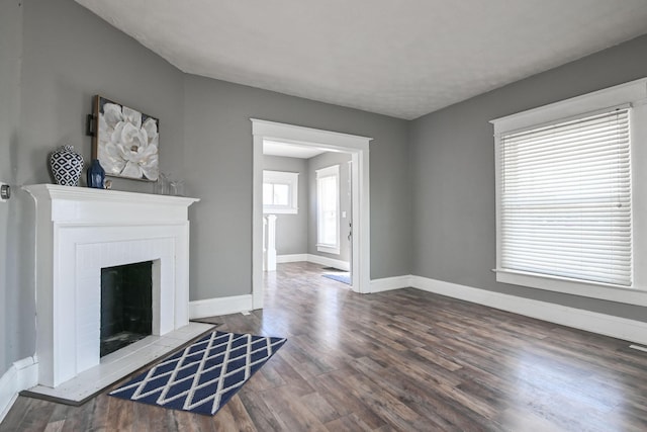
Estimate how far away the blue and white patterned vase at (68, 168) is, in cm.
216.4
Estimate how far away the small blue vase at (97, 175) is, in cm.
242.0
